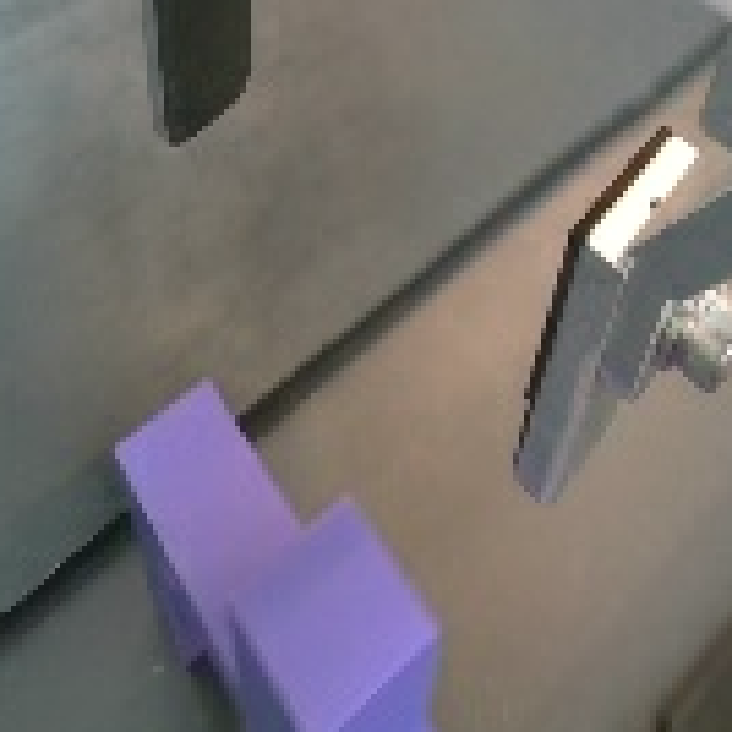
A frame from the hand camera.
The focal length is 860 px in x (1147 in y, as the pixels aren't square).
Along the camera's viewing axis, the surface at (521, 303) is 0.343 m out.
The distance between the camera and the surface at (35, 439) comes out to 0.268 m.
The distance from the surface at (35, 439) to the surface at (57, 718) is 0.066 m.
